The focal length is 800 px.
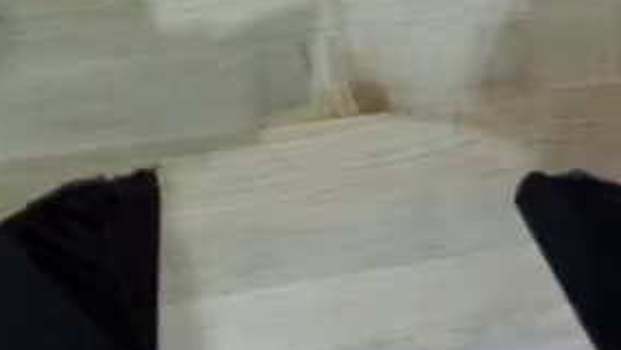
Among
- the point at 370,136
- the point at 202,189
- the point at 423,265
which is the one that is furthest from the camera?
the point at 423,265

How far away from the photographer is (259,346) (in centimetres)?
45.9

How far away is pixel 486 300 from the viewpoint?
51.0 cm

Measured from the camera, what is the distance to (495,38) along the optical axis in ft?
1.521

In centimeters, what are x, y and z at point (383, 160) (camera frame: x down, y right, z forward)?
(-0.8, 3.9, 45.7)

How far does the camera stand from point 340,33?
42.6cm

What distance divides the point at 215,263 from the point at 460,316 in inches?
6.30

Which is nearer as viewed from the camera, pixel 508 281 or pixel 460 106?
pixel 460 106

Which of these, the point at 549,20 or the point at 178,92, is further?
the point at 549,20

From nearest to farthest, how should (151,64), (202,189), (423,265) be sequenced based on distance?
(151,64) < (202,189) < (423,265)

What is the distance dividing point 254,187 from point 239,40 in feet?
0.261

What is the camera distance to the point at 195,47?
1.302 feet

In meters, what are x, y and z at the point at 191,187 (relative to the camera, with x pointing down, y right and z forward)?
(0.007, -0.063, 0.417)

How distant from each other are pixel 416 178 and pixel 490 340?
12.1 centimetres

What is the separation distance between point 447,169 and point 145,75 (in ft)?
0.605

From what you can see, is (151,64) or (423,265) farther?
(423,265)

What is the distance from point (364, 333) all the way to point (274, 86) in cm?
16.0

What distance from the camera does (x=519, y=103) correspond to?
481 millimetres

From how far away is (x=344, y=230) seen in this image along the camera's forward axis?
460mm

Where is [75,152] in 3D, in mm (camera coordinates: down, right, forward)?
(-11, -117, 387)

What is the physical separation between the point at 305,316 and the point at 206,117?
13.2cm

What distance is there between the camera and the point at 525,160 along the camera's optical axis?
493mm

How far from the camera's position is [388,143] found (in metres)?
0.455
